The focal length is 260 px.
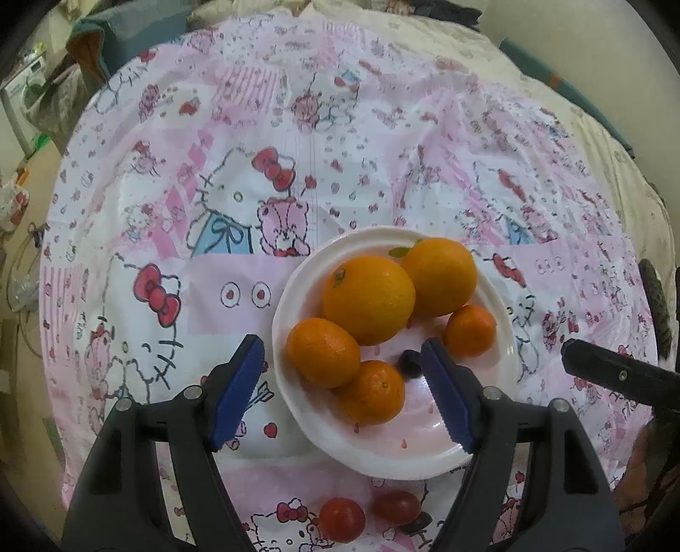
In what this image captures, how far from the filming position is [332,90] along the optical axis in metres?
0.302

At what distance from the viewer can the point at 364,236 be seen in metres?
0.213

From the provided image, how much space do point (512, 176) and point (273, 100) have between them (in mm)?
363

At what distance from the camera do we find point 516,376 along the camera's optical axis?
17.1cm

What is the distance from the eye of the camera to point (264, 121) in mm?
274

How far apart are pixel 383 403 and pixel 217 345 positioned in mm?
113

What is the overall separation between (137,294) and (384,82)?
0.425 meters

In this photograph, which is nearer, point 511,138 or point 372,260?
point 372,260

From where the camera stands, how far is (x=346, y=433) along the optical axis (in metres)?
0.144

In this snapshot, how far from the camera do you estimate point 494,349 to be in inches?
7.62

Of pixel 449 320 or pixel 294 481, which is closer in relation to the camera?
pixel 294 481

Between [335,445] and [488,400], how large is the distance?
0.101 metres

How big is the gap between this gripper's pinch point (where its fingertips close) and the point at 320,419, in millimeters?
57

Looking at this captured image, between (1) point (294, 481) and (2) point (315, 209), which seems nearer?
(1) point (294, 481)

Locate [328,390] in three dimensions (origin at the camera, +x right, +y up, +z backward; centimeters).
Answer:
(-0.8, -7.6, -15.8)

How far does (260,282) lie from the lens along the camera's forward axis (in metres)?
0.183

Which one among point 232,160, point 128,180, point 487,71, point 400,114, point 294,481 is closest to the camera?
point 294,481

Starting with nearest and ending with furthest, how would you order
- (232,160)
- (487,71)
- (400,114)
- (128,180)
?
(128,180) → (232,160) → (400,114) → (487,71)

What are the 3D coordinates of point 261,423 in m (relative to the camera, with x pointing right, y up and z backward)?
(-0.051, -0.096, -0.142)

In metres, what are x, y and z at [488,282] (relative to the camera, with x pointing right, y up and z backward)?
(0.135, -0.009, -0.215)

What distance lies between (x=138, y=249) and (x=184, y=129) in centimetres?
16.6

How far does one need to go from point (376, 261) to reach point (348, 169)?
12.1cm

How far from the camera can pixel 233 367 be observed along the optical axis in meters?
0.087

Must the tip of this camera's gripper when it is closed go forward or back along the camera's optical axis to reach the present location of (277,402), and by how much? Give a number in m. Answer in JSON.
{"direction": "forward", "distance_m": 0.022}

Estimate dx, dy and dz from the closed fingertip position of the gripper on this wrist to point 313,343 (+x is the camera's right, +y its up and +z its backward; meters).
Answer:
(-0.015, -0.003, -0.007)

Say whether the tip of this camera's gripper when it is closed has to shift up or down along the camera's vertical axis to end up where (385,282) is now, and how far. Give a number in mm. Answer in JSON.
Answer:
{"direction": "up", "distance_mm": 29}

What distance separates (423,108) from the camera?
0.321 meters
